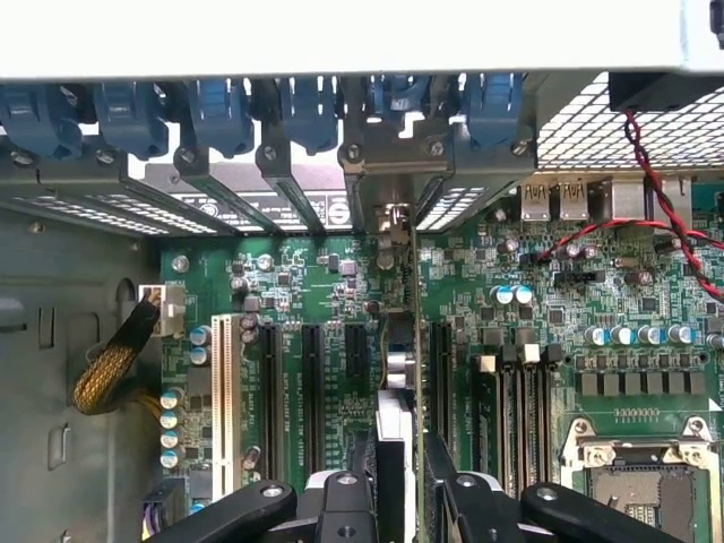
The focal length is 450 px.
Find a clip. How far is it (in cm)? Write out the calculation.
Pixel: (216, 114)
Opposite edges: (192, 123), (248, 112)
Size in pixels = √((248 - 192)² + (123 - 112)²) = 57 px
Real size ≈ 1.2 cm
Depth = focal length × real size / size in pixels = 450 × 1.2 / 57 = 9.5 cm
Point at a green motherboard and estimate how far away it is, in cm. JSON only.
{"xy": [294, 294], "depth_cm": 21.8}
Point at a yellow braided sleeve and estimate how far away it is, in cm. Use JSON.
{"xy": [108, 368], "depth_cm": 14.9}
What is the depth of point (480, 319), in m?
0.217
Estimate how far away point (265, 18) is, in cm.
6.7
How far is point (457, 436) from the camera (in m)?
0.215
